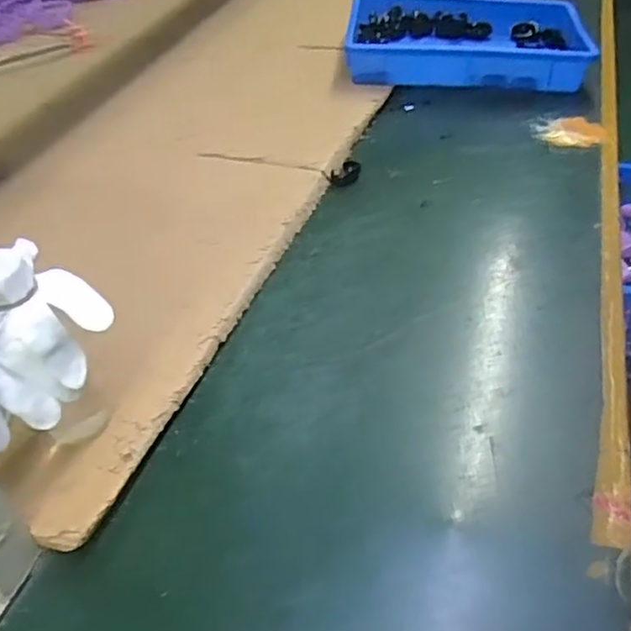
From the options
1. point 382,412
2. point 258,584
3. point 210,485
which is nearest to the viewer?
point 258,584

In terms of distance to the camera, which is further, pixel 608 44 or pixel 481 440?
pixel 608 44

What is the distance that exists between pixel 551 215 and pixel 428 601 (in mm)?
468

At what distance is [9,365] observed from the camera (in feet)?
1.40

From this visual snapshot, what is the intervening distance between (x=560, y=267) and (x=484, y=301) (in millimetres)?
95

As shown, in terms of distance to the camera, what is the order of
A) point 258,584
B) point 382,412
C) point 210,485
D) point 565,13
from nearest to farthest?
point 258,584
point 210,485
point 382,412
point 565,13

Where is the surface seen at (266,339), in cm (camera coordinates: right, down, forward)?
(-4.6, 2.2, 62.3)

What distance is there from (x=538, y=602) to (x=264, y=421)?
25.0 centimetres

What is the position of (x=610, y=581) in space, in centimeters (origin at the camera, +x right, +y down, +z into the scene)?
(19.1, 17.3, 42.0)

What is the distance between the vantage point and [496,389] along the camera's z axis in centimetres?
55.1

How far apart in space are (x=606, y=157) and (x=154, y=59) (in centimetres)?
72.7

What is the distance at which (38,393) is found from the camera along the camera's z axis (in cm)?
44.3

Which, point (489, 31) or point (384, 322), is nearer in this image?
point (384, 322)

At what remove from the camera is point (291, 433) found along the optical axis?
546 mm

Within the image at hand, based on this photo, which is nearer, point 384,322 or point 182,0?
point 384,322

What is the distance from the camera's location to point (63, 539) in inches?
17.78

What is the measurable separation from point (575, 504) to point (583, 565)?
1.80 inches

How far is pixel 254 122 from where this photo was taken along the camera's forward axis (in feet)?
3.01

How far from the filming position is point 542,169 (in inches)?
32.04

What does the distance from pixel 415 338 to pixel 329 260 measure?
0.15 meters

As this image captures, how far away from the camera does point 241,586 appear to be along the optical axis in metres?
0.45

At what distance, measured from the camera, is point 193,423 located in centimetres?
55.1

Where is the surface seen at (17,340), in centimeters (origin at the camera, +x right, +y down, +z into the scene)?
(-18.9, 1.6, 41.6)
